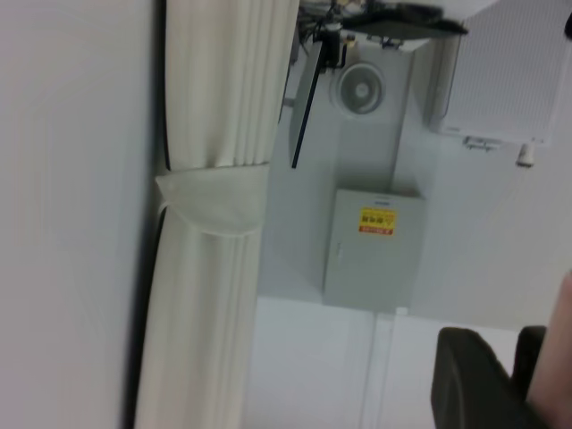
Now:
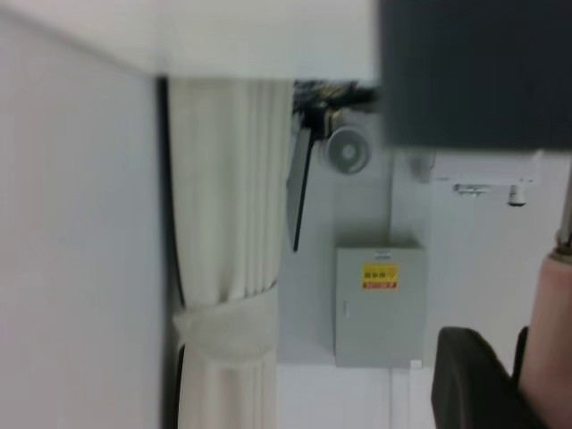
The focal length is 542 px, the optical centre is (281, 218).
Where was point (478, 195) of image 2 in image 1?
[487, 151]
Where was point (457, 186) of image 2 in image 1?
[467, 138]
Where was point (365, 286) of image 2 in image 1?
[361, 229]
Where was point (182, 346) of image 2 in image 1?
[164, 209]
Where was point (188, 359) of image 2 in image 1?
[168, 221]
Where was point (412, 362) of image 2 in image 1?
[398, 309]
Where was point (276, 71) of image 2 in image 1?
out of view
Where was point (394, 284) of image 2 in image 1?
[390, 231]
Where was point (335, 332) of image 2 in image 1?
[325, 273]
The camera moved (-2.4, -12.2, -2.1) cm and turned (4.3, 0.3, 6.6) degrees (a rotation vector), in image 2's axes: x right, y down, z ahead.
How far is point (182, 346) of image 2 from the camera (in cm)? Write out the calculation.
In image 1: (164, 209)
Lens distortion: small
With the camera's turn undone = (164, 209) rotated by (-4.3, -0.3, -6.6) degrees = (163, 263)
Shift in y = 263 - 346 = -83 px
Pixels from centre = 263 - 218 = 45 px
Depth = (focal length * move down - pixels from centre * move ahead) / shift = (542 * (-12.2) - 45 * (-2.1)) / (-83) = (-6612.4 - (-94.5)) / (-83) = -6517.9 / (-83) = 78.5 cm
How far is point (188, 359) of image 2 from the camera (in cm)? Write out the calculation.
In image 1: (168, 221)
Lens distortion: small
With the camera's turn undone = (168, 221) rotated by (-4.3, -0.3, -6.6) degrees = (168, 275)
Shift in y = 275 - 359 = -84 px
Pixels from centre = 275 - 218 = 57 px
Depth = (focal length * move down - pixels from centre * move ahead) / shift = (542 * (-12.2) - 57 * (-2.1)) / (-84) = (-6612.4 - (-119.7)) / (-84) = -6492.7 / (-84) = 77.3 cm
